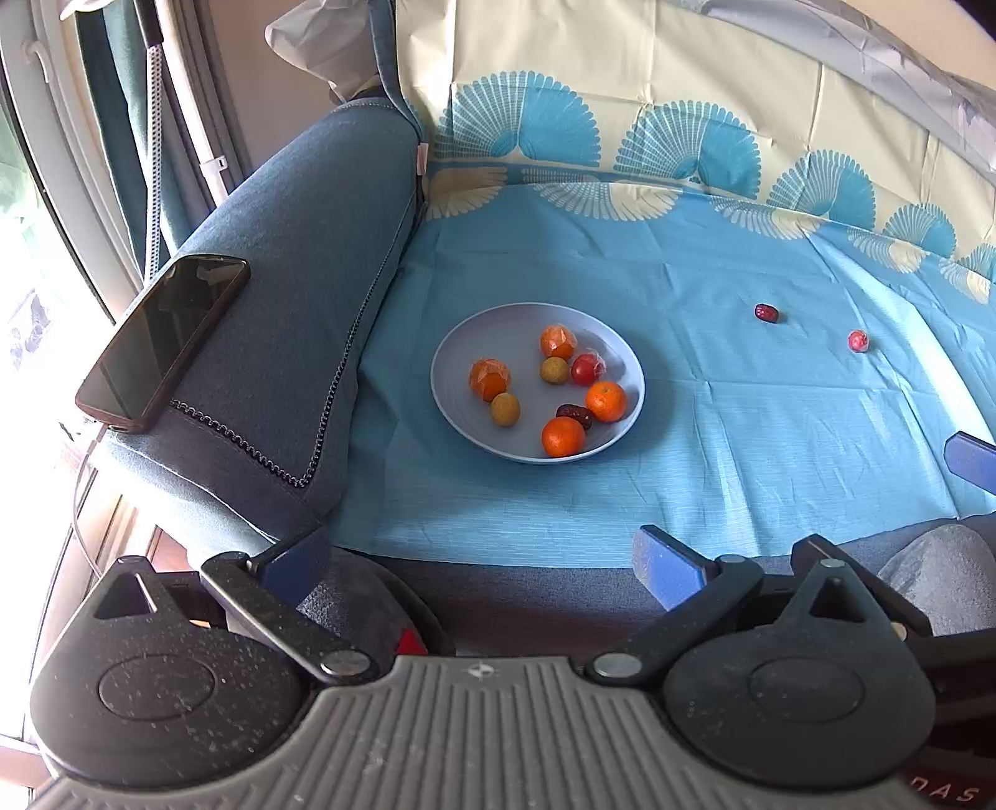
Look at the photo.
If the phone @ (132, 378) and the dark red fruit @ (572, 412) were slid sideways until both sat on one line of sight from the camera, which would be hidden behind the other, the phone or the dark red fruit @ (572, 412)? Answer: the dark red fruit
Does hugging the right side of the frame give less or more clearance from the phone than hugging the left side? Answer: more
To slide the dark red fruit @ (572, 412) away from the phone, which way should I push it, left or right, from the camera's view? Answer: right
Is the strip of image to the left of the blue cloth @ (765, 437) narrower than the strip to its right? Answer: no
